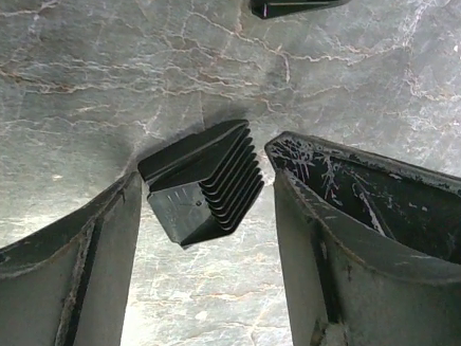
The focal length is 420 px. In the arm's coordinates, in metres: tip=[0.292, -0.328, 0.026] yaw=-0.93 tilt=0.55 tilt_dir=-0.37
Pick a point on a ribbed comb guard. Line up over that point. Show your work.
Ribbed comb guard: at (203, 180)
Where the gripper would land: (206, 183)
Gap right in the picture ≈ -0.001 m
Gap up in the picture ≈ 0.002 m
Picture right, in the arm's axes = (cos(yaw), sin(yaw)) = (cos(-0.93), sin(-0.93)) = (0.598, -0.802)
Picture up, in the arm's axes = (-sin(yaw), cos(yaw)) = (0.802, 0.598)
Move = gap right · picture right + gap up · picture up = -0.001 · (0.598, -0.802) + 0.002 · (0.802, 0.598) = (0.001, 0.002) m
Target = tip + move = (0.292, -0.328) + (0.001, 0.002) = (0.293, -0.326) m
Distance to move = √(0.001² + 0.002²) = 0.002 m
Already lined up (within 0.02 m)? 0.002 < 0.02, so yes
